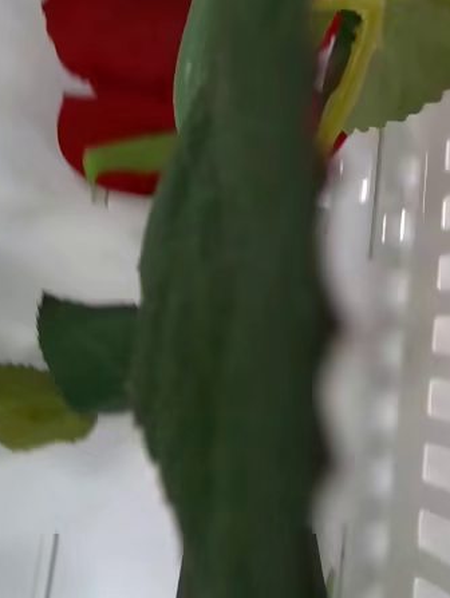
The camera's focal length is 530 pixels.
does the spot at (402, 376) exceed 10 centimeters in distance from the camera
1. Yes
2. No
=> 1
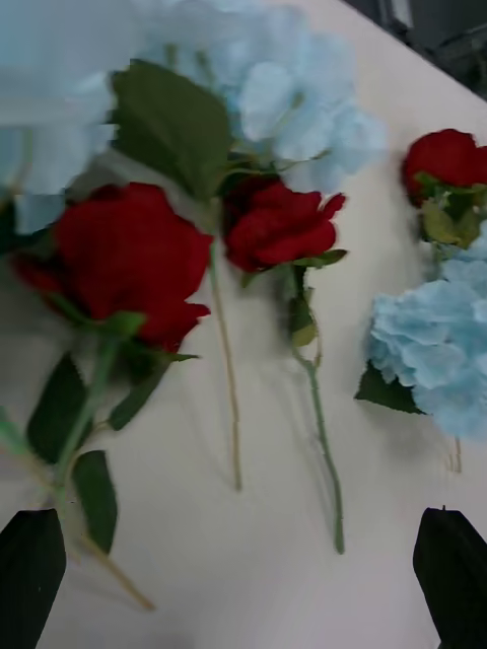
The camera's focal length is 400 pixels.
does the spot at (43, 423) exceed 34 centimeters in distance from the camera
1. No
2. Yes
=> 1
